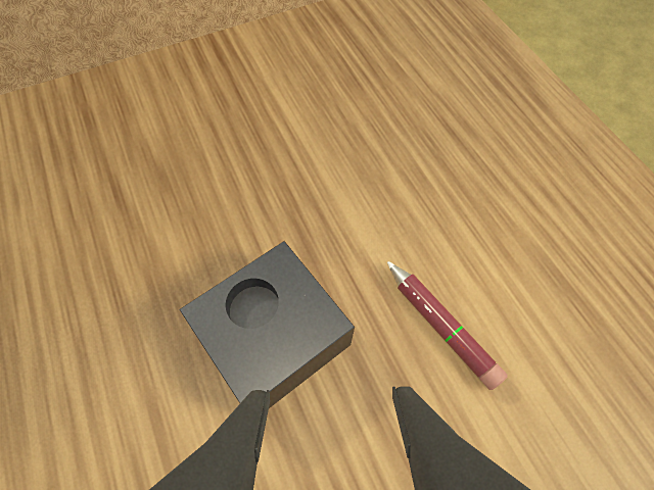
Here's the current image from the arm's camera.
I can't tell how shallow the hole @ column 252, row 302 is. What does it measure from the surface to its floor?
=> 0.014 m
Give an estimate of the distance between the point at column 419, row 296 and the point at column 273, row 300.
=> 0.100 m
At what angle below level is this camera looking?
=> 63°
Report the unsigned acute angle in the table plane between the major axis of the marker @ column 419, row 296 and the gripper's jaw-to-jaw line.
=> 54°
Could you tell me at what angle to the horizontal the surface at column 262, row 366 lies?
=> 0°
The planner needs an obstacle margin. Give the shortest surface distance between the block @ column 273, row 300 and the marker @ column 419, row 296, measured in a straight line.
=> 0.051 m
